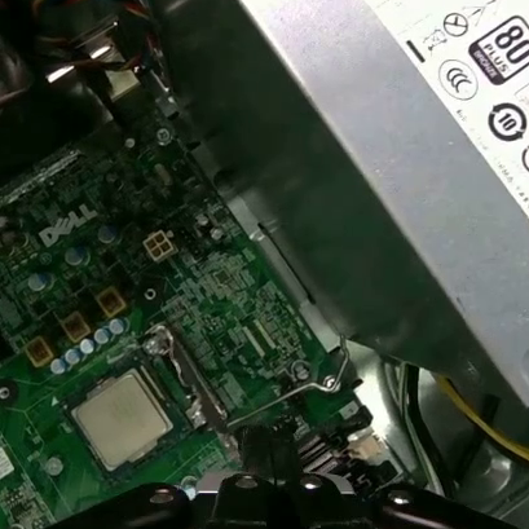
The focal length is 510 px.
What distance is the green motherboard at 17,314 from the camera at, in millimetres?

221 millimetres.

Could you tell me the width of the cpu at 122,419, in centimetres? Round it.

3 centimetres.

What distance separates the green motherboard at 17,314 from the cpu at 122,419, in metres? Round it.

0.06 metres.

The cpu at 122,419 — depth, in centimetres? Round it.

21 centimetres.

